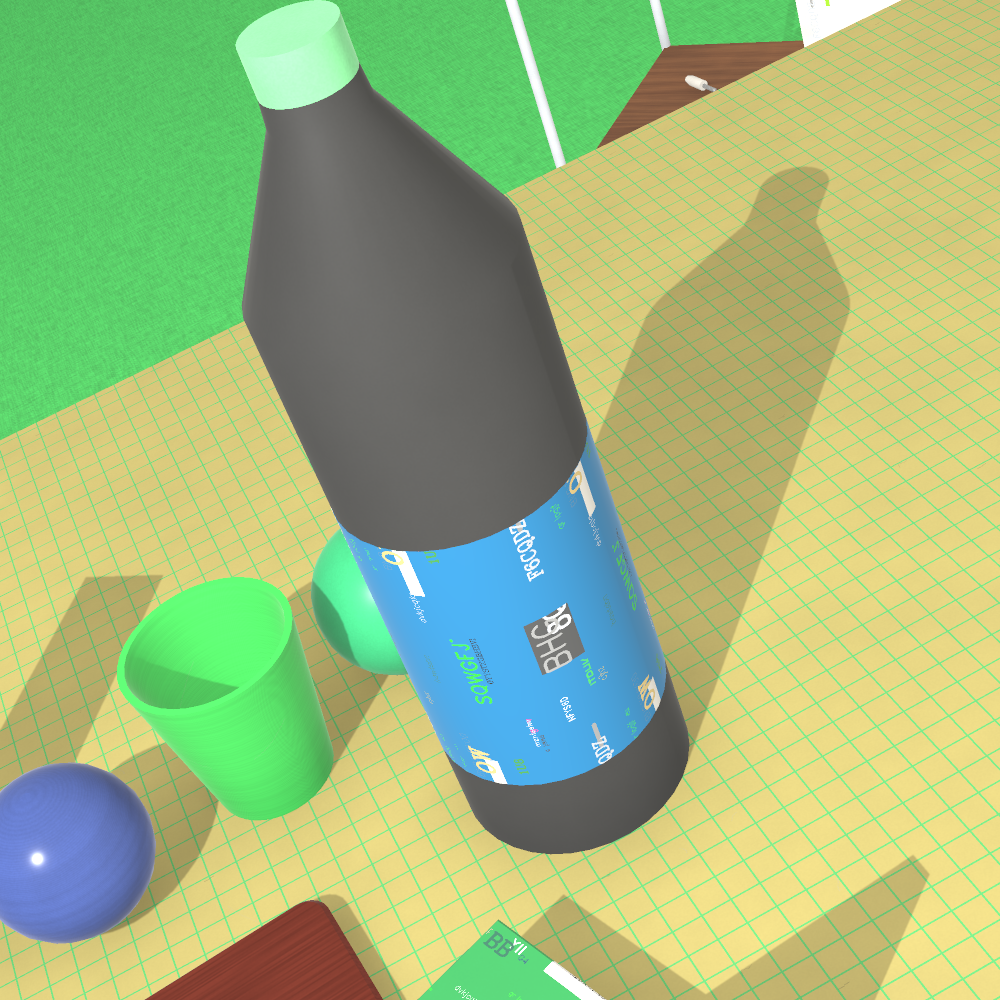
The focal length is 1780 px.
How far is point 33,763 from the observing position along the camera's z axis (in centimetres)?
76.2

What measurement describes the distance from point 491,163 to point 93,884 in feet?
7.40

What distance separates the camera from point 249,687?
2.116 ft

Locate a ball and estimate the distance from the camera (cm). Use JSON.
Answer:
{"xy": [72, 852], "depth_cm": 63.8}

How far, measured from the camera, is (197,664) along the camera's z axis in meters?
0.71

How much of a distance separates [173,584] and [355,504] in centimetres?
30.1

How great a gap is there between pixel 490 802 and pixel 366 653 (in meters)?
0.09

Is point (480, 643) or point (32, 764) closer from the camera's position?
point (480, 643)

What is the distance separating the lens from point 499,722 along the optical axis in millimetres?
600

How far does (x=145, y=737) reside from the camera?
2.473 feet

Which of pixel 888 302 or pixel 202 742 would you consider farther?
pixel 888 302

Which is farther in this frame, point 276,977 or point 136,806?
point 136,806

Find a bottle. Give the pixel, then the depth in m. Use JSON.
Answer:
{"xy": [453, 449], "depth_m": 0.523}

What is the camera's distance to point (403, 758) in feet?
2.31

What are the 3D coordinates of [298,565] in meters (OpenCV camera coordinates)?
(-0.092, 0.030, 0.810)

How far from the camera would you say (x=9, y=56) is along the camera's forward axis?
3693 millimetres

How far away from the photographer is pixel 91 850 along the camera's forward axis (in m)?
0.64

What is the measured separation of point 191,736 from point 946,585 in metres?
0.29

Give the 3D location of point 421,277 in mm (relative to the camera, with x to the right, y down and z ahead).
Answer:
(-22, -62, 495)
